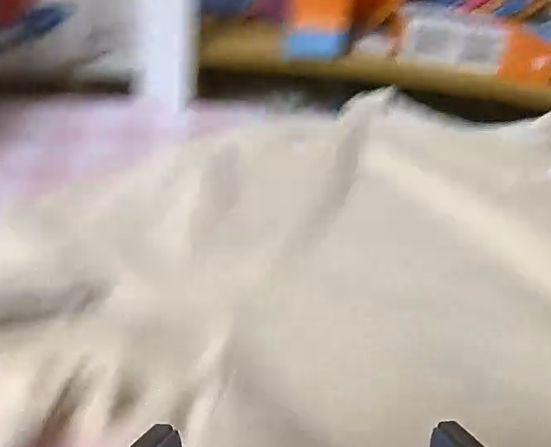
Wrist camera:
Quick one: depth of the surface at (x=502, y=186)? About 0.407 m from the camera.
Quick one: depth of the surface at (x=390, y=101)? About 0.466 m from the camera.
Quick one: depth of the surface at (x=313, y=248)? About 0.331 m from the camera.
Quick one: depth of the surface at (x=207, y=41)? About 0.476 m from the camera.
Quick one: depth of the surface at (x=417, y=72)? About 0.472 m from the camera.
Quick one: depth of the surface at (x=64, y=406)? About 0.238 m from the camera.
